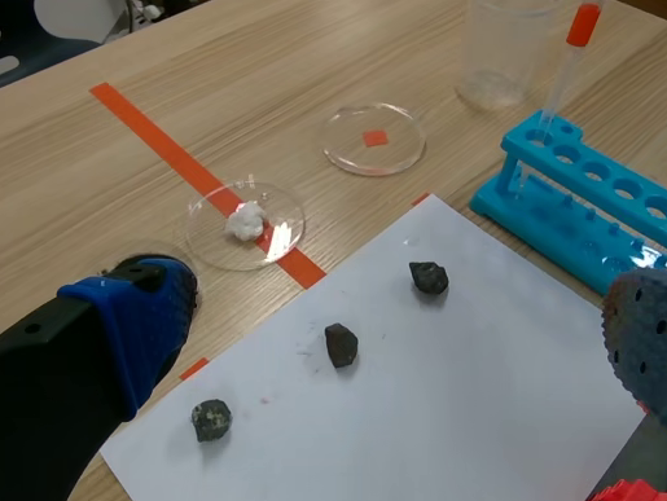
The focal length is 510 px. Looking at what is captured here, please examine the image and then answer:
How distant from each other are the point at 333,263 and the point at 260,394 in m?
0.110

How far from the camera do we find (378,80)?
20.15 inches

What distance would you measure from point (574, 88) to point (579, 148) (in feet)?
0.658

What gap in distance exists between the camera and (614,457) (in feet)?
0.920

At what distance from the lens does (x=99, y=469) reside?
278 millimetres

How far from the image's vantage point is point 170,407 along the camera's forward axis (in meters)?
0.301

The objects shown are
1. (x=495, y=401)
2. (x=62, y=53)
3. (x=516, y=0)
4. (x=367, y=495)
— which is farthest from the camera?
(x=62, y=53)

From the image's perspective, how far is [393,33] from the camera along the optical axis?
0.567 metres

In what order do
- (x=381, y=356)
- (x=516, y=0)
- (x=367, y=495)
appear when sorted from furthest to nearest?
(x=516, y=0) > (x=381, y=356) > (x=367, y=495)

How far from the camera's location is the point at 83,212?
0.401 meters

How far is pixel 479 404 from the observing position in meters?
0.302

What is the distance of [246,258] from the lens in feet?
1.225

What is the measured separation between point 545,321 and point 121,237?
1.023 feet

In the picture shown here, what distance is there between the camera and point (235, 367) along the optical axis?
318 millimetres

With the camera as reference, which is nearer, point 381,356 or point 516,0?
point 381,356

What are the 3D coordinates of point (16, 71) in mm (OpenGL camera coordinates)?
(-621, 350, -1021)

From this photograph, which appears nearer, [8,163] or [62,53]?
[8,163]

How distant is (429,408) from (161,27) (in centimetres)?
49.9

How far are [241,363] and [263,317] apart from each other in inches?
1.40

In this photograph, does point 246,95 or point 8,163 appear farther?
point 246,95

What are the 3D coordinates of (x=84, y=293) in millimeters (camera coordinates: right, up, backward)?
(-43, -7, -88)

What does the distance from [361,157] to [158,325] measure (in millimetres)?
356

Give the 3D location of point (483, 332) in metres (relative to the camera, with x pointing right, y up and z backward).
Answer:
(0.099, -0.054, -0.333)
